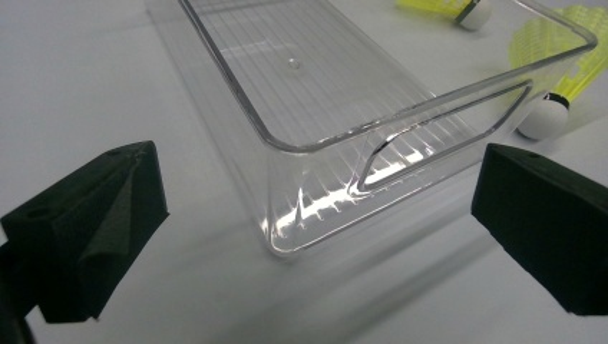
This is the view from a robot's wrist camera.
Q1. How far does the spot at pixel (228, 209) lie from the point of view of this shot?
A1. About 152 mm from the camera.

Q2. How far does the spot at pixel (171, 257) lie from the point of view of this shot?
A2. About 136 mm from the camera.

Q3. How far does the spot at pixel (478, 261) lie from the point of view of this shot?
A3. About 149 mm from the camera.

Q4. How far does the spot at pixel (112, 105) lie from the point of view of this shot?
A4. About 187 mm from the camera.

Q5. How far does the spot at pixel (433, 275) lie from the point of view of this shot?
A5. About 143 mm from the camera.

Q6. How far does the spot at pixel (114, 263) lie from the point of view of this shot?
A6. About 65 mm from the camera.

